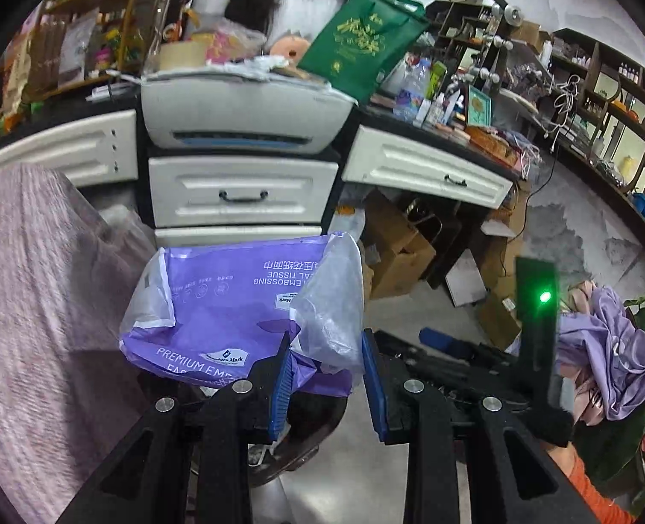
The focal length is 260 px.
Guess how far the green light seen at x=545, y=297 is from the lens. Use metres. Use a full sentence.
The green light seen at x=545, y=297 has a depth from the camera of 0.106 m.
If I'm looking through this camera, how far away is point x=206, y=297? Use metres. Use a full sentence.
The distance between the camera and point x=206, y=297 comes out to 0.141 m.
What's the camera depth reading for point x=176, y=113? Use metres. Use a full sentence.
The estimated depth of point x=176, y=113 from the camera is 0.360 m.
